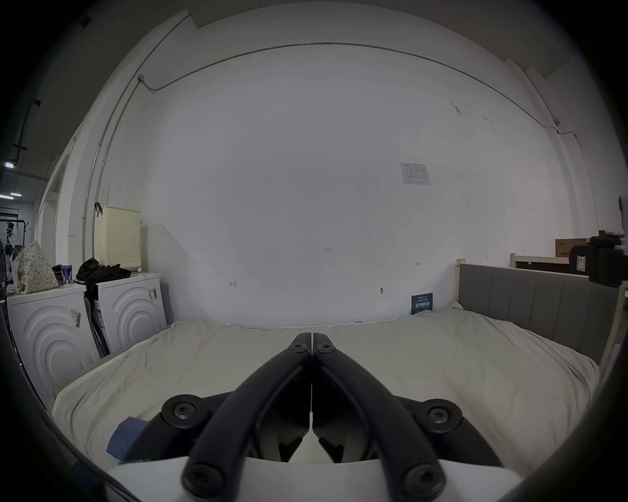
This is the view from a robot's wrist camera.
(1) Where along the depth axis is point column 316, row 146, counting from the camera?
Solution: The camera is 114.5 cm from point column 316, row 146.
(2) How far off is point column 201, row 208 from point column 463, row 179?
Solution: Around 204.7 cm, point to point.
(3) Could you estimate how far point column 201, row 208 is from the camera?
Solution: About 117.2 cm.
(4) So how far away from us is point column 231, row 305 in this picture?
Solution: I'd say 117.1 cm.
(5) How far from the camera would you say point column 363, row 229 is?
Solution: That's 115.0 cm.
